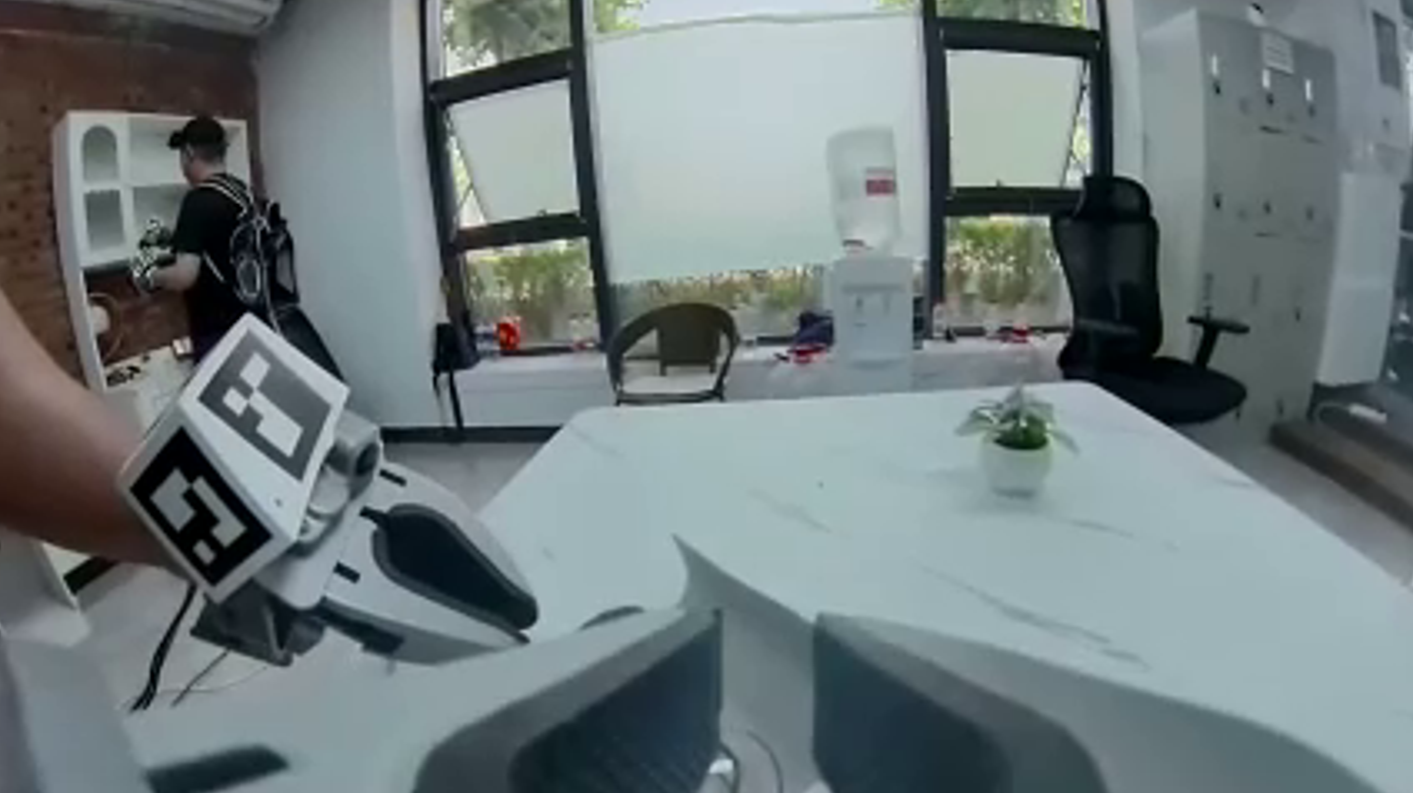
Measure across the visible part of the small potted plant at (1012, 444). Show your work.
Actual size ~ 6.9 cm
Edges: (981, 464), (1056, 419)
Apparent size = sqrt((1056 - 981)**2 + (464 - 419)**2) = 87 px
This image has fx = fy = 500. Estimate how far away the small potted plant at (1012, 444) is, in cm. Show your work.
Depth = focal length * actual size / apparent size = 500 * 6.9 / 87 = 39.7 cm
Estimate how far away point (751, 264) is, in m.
2.463
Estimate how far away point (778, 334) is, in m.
2.585
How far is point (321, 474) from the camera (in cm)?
17.3
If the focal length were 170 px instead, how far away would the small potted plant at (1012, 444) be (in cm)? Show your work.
Depth = focal length * actual size / apparent size = 170 * 6.9 / 87 = 13.5 cm
